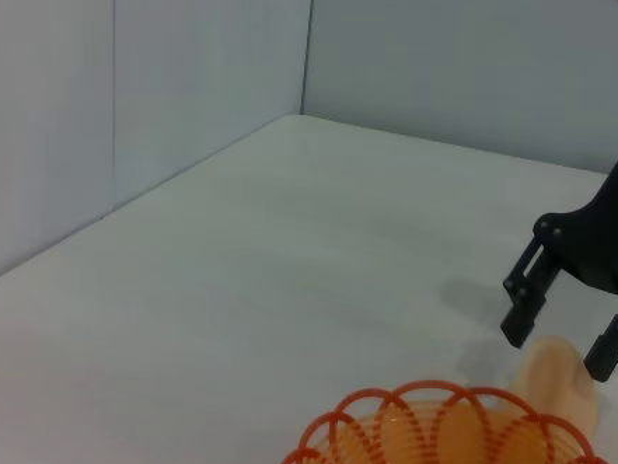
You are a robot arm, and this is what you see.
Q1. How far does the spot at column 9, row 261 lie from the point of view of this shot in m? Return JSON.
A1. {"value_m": 0.616}

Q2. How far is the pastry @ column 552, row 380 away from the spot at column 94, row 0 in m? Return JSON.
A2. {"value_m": 0.417}

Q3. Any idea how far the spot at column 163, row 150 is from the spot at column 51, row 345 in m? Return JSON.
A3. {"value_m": 0.291}

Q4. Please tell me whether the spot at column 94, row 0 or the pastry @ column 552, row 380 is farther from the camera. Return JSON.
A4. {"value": "spot at column 94, row 0"}

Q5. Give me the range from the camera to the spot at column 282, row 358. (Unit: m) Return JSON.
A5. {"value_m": 0.550}

